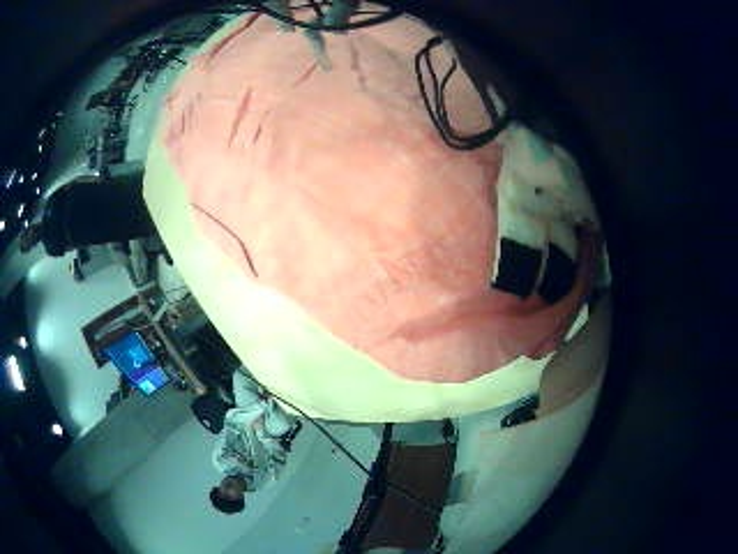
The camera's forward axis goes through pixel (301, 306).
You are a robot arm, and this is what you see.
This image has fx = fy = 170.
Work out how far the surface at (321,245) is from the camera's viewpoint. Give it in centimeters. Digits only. 15.6
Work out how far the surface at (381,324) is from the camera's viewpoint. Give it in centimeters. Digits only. 16.1
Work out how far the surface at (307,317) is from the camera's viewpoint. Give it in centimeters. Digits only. 21.0
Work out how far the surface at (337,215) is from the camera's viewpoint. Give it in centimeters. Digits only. 13.4
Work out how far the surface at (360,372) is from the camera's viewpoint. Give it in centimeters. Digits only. 20.7
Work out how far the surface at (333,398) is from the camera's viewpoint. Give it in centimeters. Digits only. 26.8
